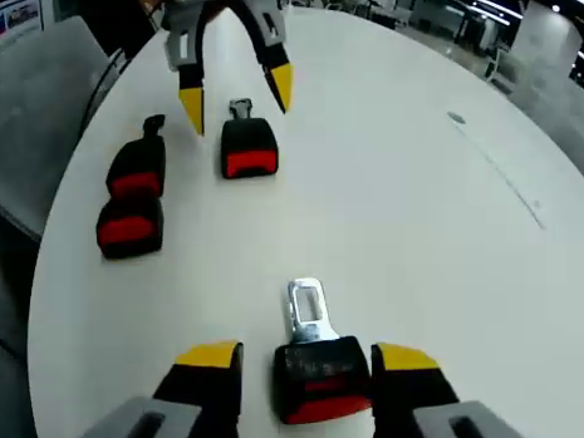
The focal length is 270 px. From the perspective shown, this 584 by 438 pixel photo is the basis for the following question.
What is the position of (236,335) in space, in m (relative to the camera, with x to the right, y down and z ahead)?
(-0.035, 0.073, 0.154)

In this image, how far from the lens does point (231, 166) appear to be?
22.4 centimetres

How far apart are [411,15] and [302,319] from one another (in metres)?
5.839

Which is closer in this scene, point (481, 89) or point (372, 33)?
point (481, 89)

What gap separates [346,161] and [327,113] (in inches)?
4.15

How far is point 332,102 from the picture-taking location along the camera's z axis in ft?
1.202

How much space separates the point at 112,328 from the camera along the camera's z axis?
0.142m

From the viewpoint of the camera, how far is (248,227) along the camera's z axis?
20.8 centimetres

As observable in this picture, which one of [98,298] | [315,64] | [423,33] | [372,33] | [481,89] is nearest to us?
[98,298]

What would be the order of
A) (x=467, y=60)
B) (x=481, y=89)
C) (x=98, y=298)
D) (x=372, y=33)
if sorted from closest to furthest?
(x=98, y=298)
(x=481, y=89)
(x=372, y=33)
(x=467, y=60)

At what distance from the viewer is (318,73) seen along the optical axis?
44.4 centimetres

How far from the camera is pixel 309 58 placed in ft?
1.657

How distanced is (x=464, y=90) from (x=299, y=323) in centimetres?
75.3

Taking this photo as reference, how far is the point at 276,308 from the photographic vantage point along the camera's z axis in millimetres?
169

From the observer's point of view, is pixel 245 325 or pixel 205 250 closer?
pixel 245 325

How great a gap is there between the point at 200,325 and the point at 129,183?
0.129 metres

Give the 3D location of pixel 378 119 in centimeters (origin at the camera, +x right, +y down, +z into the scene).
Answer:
(12.3, -14.3, 34.8)

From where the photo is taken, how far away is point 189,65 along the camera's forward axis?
0.191 m

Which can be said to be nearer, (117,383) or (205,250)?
(117,383)

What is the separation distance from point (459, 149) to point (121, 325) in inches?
17.79

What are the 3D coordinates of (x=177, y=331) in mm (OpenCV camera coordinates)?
(-74, 73, 150)

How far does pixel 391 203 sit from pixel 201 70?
213mm

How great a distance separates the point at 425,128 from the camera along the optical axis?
14.08 inches
